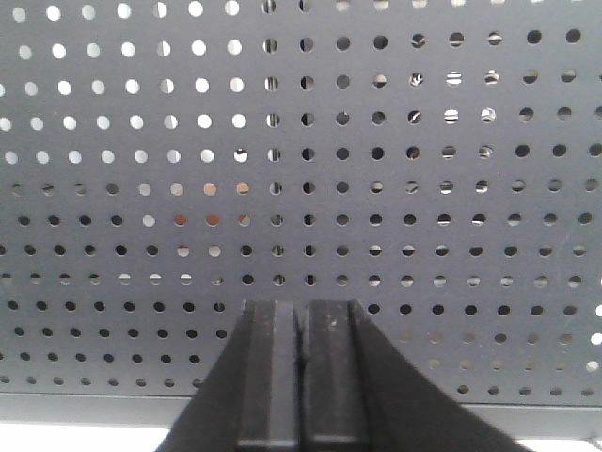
What depth does the camera see point <444, 215> at (cm)? Say it as you would aloud. Twenty-two centimetres
I want to know how far point <137, 321> is from the camera. (Unit: cm) Say it as you would aloud. Twenty-four centimetres
In terms of distance to the camera, which is greater: point <102, 194> or point <285, 362>? Point <102, 194>
Tell me how far into the scene point <285, 185> sits, measured from the camera. (Unit: cm) Say it as you would aloud. Twenty-two centimetres
Estimate the real-world distance between point <14, 149> and point <444, 215>. (Unit: cm) Say it as you would aloud. Twenty-one centimetres
Is it more than 35 centimetres from the camera to point <225, 222>? True or false? False
Depth reading at point <14, 149> (cm)? Say it as you would aloud. Twenty-three centimetres
